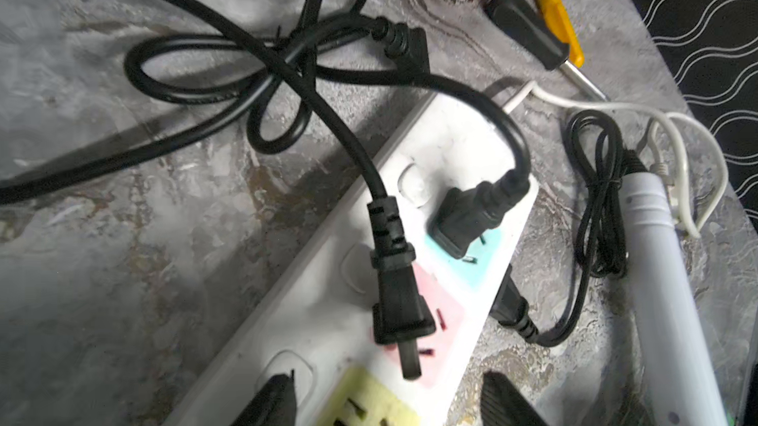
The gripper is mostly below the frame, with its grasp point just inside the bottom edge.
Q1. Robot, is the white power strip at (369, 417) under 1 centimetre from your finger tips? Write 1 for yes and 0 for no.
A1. 0

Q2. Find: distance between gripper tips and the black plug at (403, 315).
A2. About 2.0 centimetres straight-line.

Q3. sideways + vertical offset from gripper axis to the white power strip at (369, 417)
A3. Move the gripper 0.7 centimetres to the left and 2.3 centimetres down.

